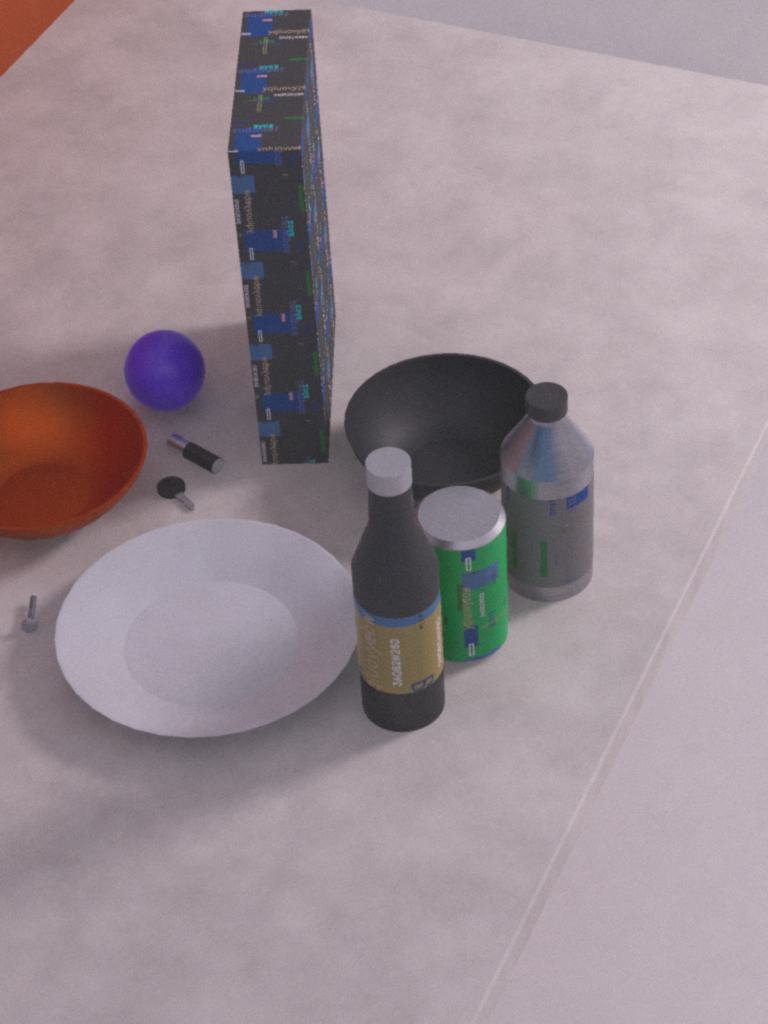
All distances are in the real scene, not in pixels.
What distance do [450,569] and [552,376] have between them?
0.35 metres

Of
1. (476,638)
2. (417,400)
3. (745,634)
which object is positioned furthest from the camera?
(745,634)

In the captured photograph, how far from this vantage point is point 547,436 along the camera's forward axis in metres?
1.77

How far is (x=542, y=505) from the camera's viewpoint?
1.79 m

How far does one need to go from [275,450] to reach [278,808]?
0.36m

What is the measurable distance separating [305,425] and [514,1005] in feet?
2.94

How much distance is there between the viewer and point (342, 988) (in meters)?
1.61

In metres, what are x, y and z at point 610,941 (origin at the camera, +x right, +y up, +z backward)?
(0.242, -0.460, -2.656)

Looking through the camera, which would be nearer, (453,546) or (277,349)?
(453,546)

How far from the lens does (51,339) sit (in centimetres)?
211.7

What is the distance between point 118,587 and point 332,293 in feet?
1.17

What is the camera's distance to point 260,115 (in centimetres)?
181.1

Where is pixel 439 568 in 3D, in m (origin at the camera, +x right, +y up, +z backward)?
(0.039, -0.040, -1.748)

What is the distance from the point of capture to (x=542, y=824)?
169.8 cm

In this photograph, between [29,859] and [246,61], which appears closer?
[29,859]

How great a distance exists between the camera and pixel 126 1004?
1605mm

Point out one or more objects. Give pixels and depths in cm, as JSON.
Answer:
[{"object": "bowl", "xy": [440, 418], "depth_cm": 199.9}, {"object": "bottle", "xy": [548, 499], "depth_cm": 178.5}]

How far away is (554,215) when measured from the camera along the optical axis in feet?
7.26
